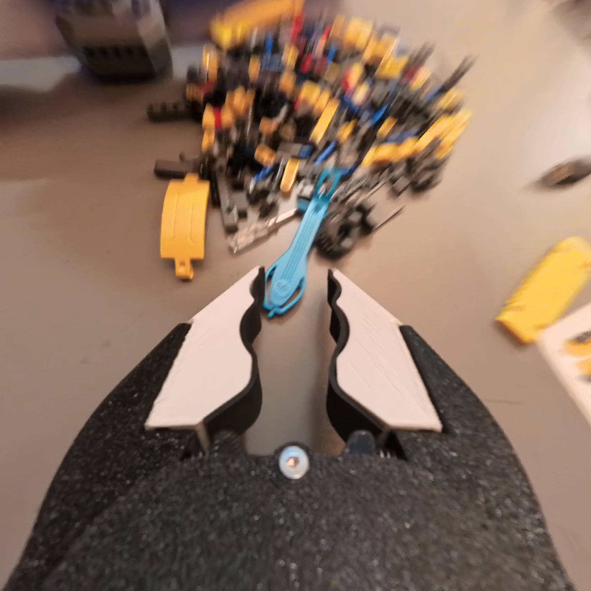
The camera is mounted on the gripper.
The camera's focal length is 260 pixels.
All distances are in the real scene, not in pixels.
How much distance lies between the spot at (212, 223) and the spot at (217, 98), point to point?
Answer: 10.3 cm
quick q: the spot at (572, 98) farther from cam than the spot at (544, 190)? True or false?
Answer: true
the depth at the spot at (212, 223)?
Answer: 17.7 cm
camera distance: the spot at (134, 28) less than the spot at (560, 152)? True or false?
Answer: true
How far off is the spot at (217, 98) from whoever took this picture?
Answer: 19.9 cm
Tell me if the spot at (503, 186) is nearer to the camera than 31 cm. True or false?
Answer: true
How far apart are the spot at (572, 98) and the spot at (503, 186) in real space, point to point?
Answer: 14.4 cm
